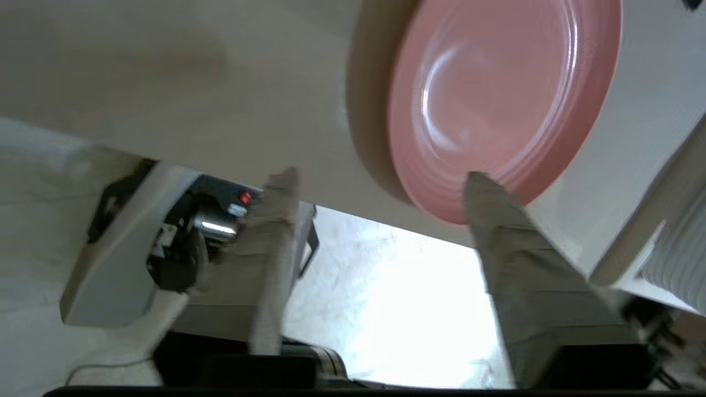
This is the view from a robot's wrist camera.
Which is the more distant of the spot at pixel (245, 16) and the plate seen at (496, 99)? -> the plate seen at (496, 99)
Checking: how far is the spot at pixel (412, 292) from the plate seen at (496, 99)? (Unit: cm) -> 157.6 cm
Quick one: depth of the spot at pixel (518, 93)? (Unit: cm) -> 26.1 cm
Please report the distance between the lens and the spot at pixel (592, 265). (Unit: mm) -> 466 mm
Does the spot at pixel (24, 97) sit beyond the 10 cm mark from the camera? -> yes
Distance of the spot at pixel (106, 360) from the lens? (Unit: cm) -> 123.7 cm
